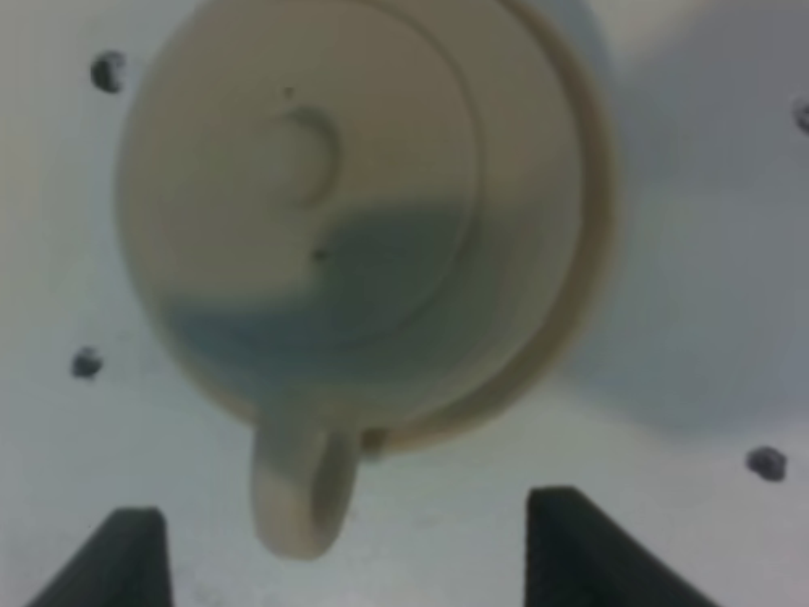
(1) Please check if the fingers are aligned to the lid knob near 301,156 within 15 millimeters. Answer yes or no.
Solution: no
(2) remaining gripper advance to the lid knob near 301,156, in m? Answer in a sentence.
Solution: In the pointing direction, the distance still to close between the jaws and the lid knob near 301,156 is 0.055 meters.
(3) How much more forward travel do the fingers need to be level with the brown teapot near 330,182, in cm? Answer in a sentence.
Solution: Projected onto the approach axis, the distance from the fingertips to the brown teapot near 330,182 comes to 5.3 centimeters.
